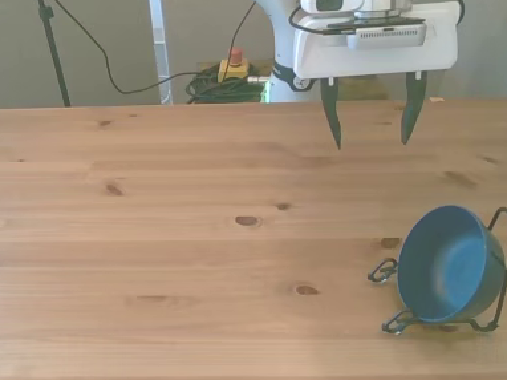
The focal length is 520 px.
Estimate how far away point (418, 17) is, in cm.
61.4
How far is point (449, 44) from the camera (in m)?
0.623
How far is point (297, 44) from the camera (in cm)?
62.7
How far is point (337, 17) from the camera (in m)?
0.609
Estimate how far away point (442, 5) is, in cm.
61.8
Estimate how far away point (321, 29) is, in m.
0.621
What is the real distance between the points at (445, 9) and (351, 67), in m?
0.124
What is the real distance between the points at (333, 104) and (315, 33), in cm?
9.5
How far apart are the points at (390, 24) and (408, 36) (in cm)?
3.3
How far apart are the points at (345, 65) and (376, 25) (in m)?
0.059
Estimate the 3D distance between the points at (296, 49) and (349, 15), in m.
0.073
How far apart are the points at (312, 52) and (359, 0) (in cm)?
8.1
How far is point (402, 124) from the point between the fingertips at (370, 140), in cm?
4.5
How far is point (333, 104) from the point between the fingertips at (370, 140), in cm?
7.6
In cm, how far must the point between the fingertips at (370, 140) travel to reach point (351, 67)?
11.1
